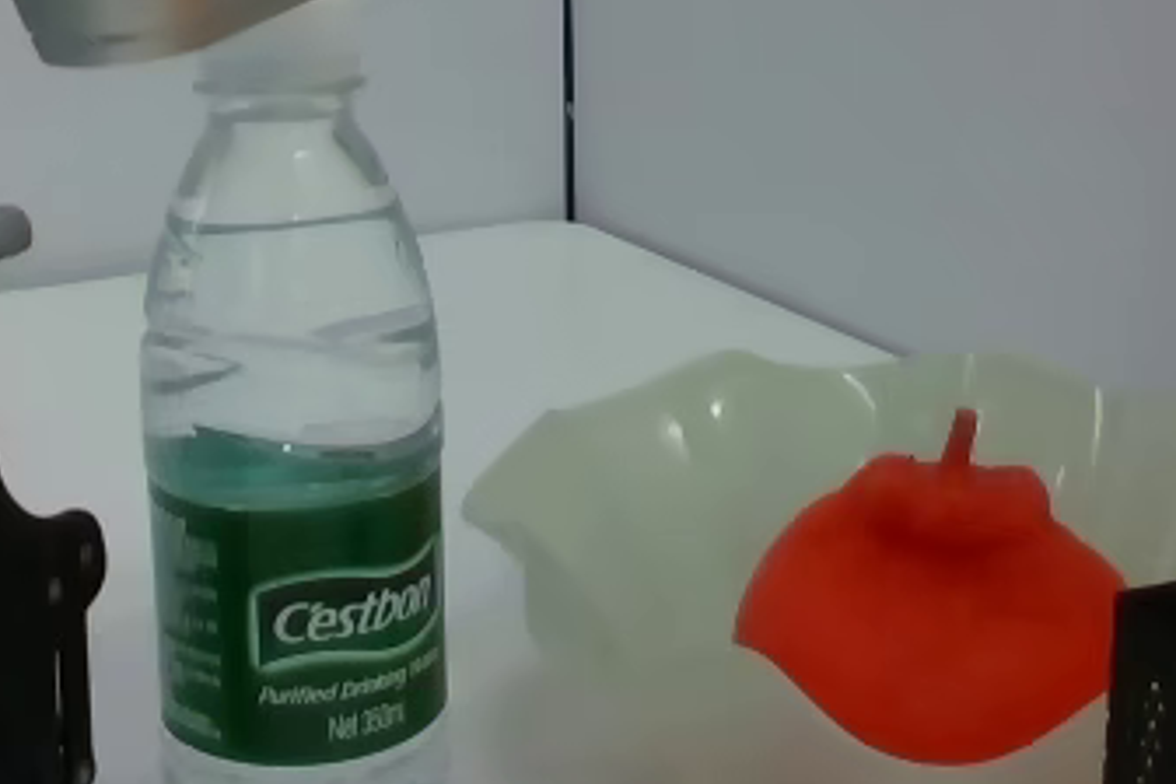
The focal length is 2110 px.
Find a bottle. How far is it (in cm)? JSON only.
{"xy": [288, 523], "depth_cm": 40.2}
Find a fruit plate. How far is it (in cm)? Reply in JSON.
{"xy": [649, 484], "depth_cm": 53.5}
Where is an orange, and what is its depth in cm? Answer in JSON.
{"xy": [939, 610], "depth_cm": 42.8}
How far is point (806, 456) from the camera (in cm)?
55.4
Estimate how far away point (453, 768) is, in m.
0.471
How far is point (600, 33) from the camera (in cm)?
91.8
